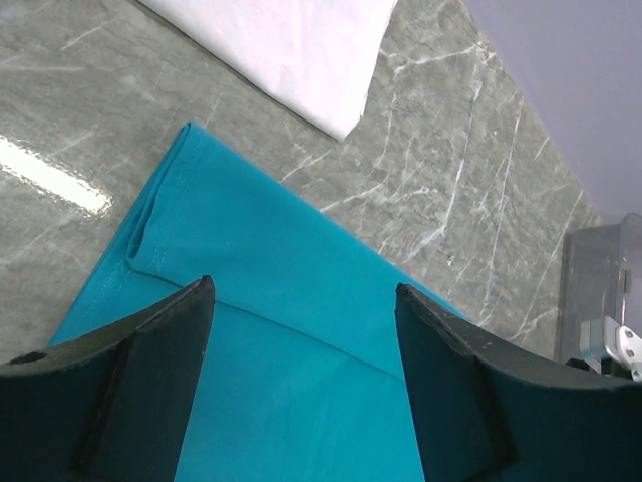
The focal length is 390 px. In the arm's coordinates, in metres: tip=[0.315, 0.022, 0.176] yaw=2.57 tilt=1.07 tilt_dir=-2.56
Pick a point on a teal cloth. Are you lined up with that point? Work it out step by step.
Teal cloth: pixel (302, 399)
Spot straight below the gripper: (179, 275)
Gap right in the picture ~ 0.114 m
Gap up in the picture ~ -0.110 m
Picture right, in the arm's axes = (cos(yaw), sin(yaw)) = (cos(2.57), sin(2.57)) = (-0.841, 0.541)
Picture up, in the arm's axes = (-sin(yaw), cos(yaw)) = (-0.541, -0.841)
Move = gap right * picture right + gap up * picture up = 0.114 * (-0.841, 0.541) + (-0.110) * (-0.541, -0.841) = (-0.036, 0.154) m
Target = tip + move = (0.315, 0.022) + (-0.036, 0.154) = (0.279, 0.176) m
Length of the move = sqrt((-0.036)**2 + 0.154**2) = 0.158 m
Lined up (within 0.02 m)? 0.158 >= 0.02, so no
